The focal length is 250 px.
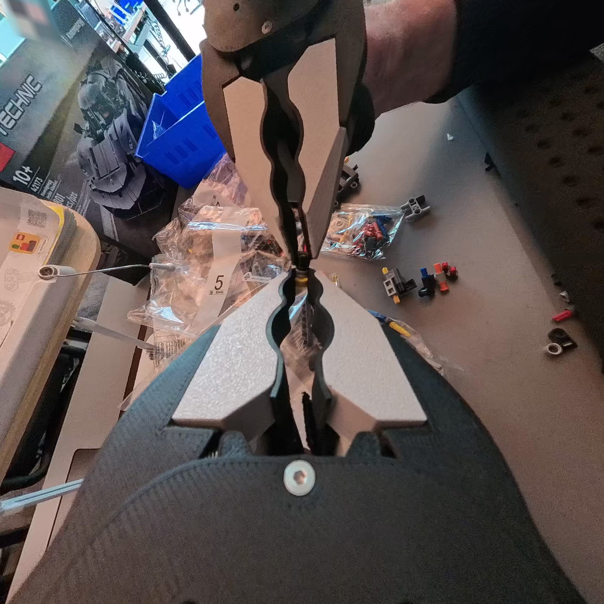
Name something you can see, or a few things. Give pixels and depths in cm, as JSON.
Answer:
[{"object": "grey table", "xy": [503, 403], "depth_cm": 18.0}]

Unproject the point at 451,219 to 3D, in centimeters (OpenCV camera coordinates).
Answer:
(14.5, -8.0, 24.6)

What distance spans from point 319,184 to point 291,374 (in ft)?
0.607

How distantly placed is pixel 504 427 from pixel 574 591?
172 millimetres

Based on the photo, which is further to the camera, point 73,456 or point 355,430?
point 73,456

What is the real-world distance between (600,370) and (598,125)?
0.613 ft

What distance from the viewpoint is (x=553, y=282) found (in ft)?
0.629

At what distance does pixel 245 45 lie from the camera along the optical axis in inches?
5.12

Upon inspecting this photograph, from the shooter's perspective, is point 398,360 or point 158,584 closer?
point 158,584

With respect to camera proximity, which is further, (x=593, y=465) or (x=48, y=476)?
(x=48, y=476)

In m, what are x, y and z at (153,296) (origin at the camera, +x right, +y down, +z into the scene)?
(-0.215, -0.008, 0.368)

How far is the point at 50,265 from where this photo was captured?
0.658 feet

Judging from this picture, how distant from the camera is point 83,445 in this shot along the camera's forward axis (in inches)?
15.13

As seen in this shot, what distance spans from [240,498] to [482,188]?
30.5cm

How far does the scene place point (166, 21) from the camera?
1.055 m

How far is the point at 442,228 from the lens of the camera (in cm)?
24.7

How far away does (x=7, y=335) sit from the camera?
18.2 cm

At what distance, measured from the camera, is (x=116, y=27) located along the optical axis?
7.053ft
